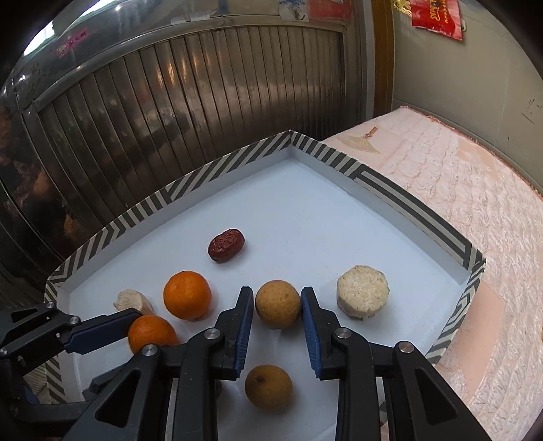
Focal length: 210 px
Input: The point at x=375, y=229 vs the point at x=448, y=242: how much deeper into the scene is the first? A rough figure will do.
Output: 44 millimeters
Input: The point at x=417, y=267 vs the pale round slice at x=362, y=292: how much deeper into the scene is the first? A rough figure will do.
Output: 22 millimeters
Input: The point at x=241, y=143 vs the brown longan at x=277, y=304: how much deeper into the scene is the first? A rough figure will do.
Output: 240 millimeters
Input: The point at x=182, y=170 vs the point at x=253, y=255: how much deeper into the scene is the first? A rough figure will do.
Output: 145 millimeters
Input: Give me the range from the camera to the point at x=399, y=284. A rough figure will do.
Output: 123 millimeters
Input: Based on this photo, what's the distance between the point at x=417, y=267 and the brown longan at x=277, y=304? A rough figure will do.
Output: 109 millimeters
